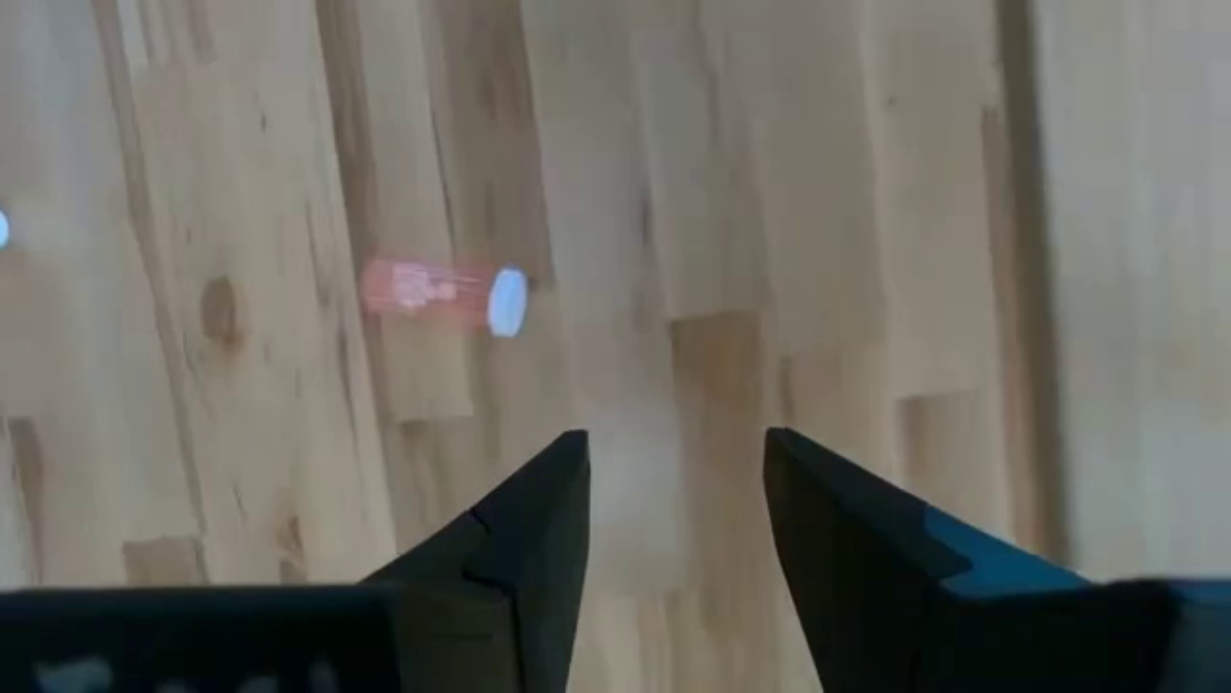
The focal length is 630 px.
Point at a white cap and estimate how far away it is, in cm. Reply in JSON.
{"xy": [510, 287], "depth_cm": 25.2}
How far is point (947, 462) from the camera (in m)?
0.263
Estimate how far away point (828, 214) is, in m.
0.259
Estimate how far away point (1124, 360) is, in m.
0.256
